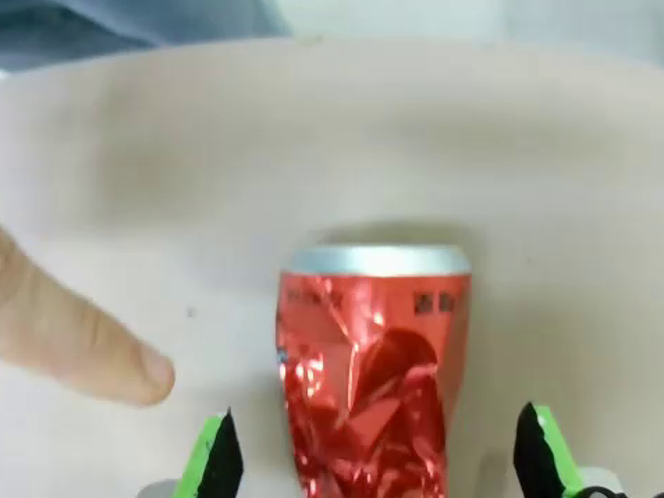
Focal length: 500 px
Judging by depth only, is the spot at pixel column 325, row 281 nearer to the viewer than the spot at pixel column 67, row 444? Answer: yep
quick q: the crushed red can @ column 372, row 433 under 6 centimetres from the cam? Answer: nope
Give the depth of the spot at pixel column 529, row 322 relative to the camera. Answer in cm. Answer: about 15.5 centimetres
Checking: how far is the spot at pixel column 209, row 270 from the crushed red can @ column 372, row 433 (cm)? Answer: about 8.2 centimetres
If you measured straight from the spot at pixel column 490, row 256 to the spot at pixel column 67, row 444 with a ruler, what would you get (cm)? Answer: about 18.0 centimetres
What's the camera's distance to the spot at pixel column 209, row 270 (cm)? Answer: about 16.9 centimetres
